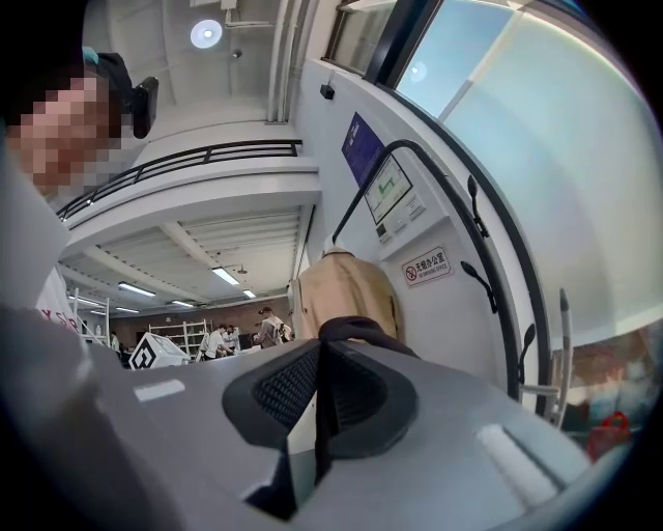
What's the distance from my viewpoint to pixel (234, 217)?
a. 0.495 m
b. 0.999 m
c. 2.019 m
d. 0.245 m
c
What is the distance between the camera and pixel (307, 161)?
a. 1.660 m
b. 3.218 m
a
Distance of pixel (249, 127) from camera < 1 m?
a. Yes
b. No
b
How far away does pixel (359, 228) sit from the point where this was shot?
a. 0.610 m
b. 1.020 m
b
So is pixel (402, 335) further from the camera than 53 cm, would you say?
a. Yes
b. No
a
